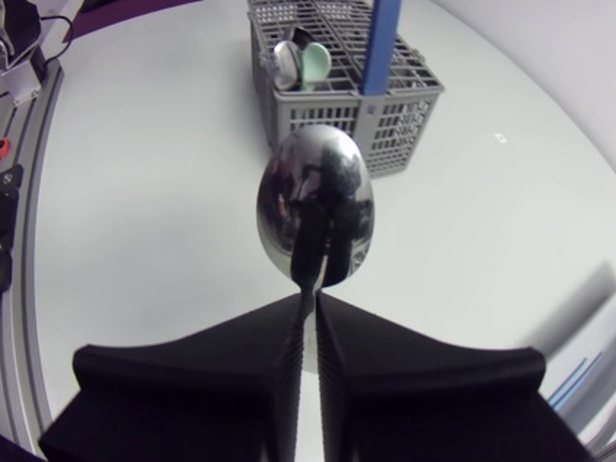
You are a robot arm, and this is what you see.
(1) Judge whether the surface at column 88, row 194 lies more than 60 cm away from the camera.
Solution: no
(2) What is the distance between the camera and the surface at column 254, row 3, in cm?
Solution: Approximately 31.6 cm.
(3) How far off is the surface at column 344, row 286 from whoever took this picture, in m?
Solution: The surface at column 344, row 286 sits about 0.286 m away.
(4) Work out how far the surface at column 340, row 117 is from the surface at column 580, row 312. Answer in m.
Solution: Roughly 0.346 m.
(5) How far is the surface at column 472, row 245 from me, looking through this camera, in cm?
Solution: That's 31.5 cm.
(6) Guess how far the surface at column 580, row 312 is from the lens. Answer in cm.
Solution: Roughly 27.9 cm.
